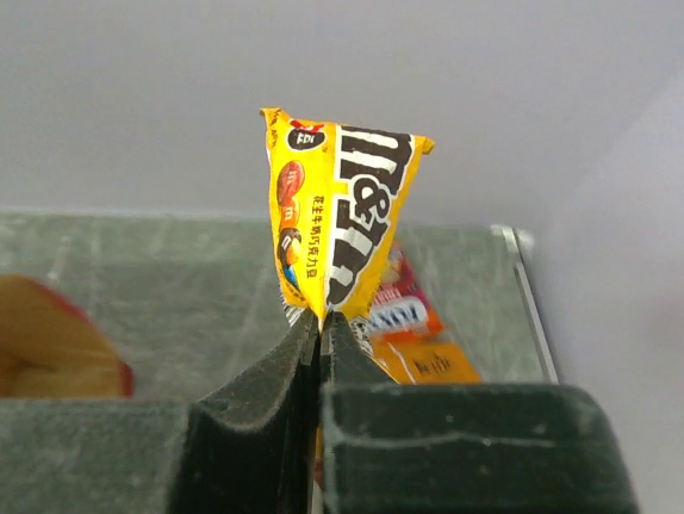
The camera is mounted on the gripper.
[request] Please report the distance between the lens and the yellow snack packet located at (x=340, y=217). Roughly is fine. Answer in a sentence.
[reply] The depth is 6 inches.
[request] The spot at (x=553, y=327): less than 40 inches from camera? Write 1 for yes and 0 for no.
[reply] 1
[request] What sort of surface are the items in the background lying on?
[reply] A grey, streaky surface with pale walls around it.
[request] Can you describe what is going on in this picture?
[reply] A dark gripper is holding up a yellow M&M's packet with Chinese writing on it. Behind it, a red packet and an orange one lie on a grey surface, and a blurry tan and red object sits at the left. Plain pale walls rise at the back and on the right.
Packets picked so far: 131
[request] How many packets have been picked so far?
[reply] So far, 131 packets have been picked.
